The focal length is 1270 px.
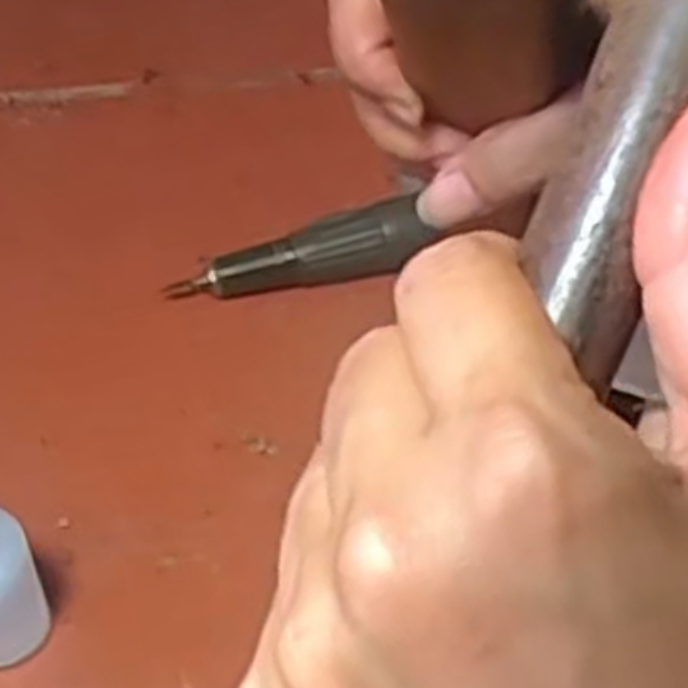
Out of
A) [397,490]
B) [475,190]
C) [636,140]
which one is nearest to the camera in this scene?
[397,490]

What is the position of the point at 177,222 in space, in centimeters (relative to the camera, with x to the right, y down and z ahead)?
(-7.5, -5.3, 57.0)

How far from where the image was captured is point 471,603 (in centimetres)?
15.6

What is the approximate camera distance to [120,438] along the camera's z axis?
1.605 ft

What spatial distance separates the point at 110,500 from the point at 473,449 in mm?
331

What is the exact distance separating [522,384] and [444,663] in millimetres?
37

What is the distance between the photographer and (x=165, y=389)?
0.506 m

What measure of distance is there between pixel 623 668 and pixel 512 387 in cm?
3.8

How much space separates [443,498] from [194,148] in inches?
18.45

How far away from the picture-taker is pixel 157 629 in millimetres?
432

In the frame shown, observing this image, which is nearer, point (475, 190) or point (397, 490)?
point (397, 490)

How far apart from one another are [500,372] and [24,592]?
277 mm

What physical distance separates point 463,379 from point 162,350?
0.362 meters

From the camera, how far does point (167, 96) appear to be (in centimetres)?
63.3

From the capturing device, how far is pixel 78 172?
0.605m

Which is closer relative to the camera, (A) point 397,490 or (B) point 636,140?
(A) point 397,490

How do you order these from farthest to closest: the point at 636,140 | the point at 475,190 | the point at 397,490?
the point at 475,190, the point at 636,140, the point at 397,490

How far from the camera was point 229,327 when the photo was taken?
528 mm

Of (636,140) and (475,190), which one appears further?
(475,190)

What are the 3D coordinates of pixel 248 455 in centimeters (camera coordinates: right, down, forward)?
(-3.7, 4.3, 48.2)

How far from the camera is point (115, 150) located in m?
0.614

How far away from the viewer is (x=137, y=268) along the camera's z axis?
1.811 feet

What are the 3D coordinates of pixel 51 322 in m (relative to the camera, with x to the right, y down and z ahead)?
(-0.125, -0.009, 0.535)
